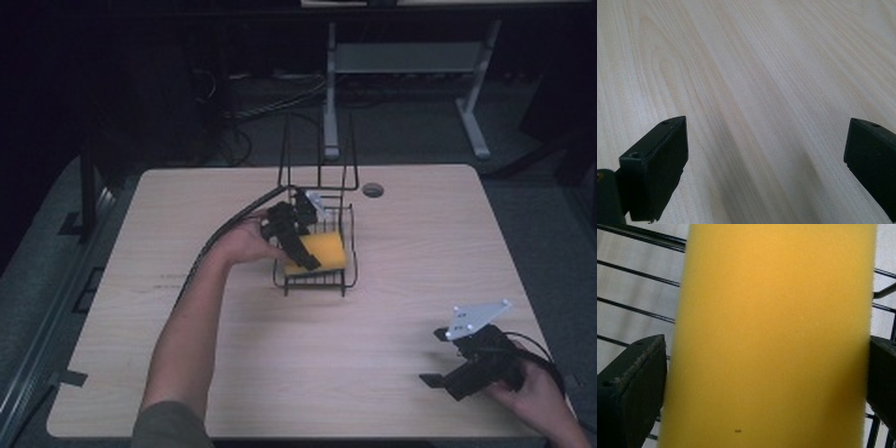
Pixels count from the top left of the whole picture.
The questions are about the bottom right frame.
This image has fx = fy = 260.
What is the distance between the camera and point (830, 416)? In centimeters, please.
In camera coordinates, point (830, 416) has a depth of 7.8 cm.
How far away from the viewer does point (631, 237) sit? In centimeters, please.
Seen from the camera, point (631, 237) lies at a depth of 16.1 cm.
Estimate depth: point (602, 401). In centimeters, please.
Point (602, 401) appears at a camera distance of 6.2 cm.
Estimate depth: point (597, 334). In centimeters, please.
Point (597, 334) has a depth from the camera of 15.1 cm.
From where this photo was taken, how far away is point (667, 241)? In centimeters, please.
Seen from the camera, point (667, 241) lies at a depth of 16.2 cm.
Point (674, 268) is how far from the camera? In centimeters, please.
The depth of point (674, 268) is 16.1 cm.
